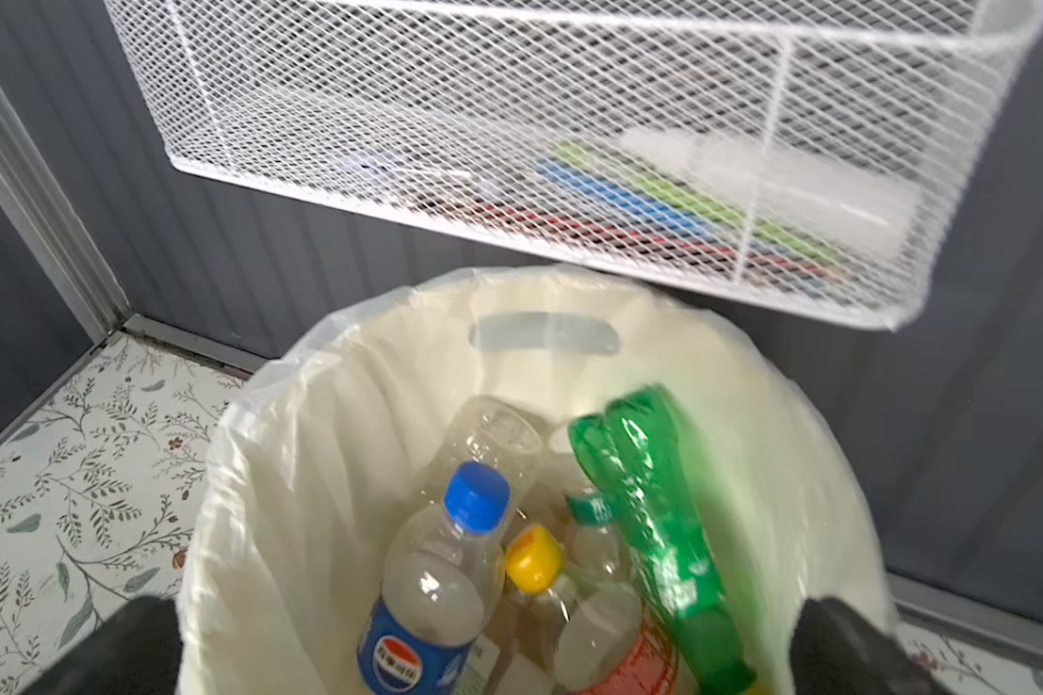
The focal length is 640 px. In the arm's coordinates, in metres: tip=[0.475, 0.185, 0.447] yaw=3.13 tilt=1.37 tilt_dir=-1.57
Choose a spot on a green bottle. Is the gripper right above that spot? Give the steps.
Green bottle: at (624, 443)
Spot straight below the gripper: below the picture
Gap right in the picture ≈ 0.060 m
Gap up in the picture ≈ 0.163 m
Picture right, in the arm's axes = (cos(yaw), sin(yaw)) = (cos(3.13), sin(3.13)) = (-1.000, 0.012)
Picture up, in the arm's axes = (-sin(yaw), cos(yaw)) = (-0.012, -1.000)
Move = gap right · picture right + gap up · picture up = 0.060 · (-1.000, 0.012) + 0.163 · (-0.012, -1.000) = (-0.062, -0.162) m
New position = tip + move = (0.475, 0.185) + (-0.062, -0.162) = (0.413, 0.023) m
Distance to move = √((-0.062)² + (-0.162)²) = 0.173 m
Lined up (within 0.02 m)? 0.173 ≥ 0.02, so no
